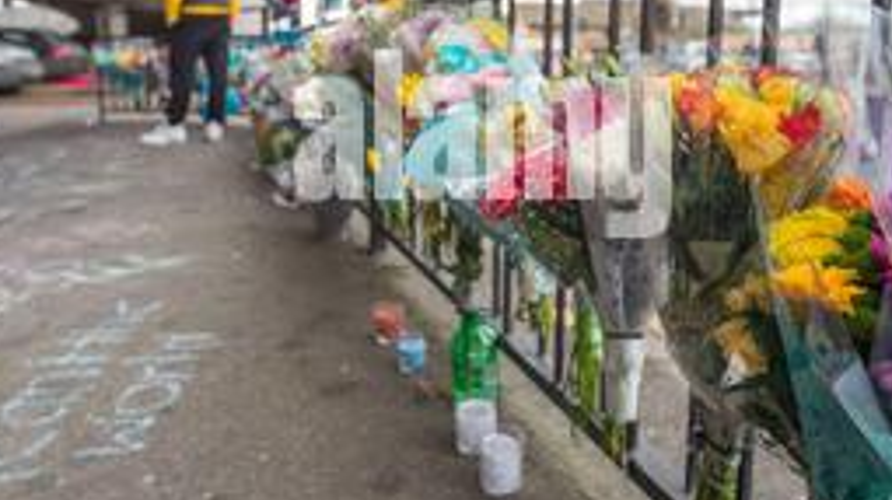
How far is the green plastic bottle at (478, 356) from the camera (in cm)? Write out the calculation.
Edge pixels: (474, 309), (474, 399)
Real span: about 20.2 cm
Span in the image = 399 - 309 = 90 px
Focal length: about 780 px
Distance from the camera = focal length * real span / span in the image = 780 * 20.2 / 90 = 175.1 cm
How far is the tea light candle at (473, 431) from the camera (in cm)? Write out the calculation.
Edge pixels: (474, 398), (474, 457)
Real span: about 12.2 cm
Span in the image = 457 - 398 = 59 px
Distance from the camera = focal length * real span / span in the image = 780 * 12.2 / 59 = 161.3 cm
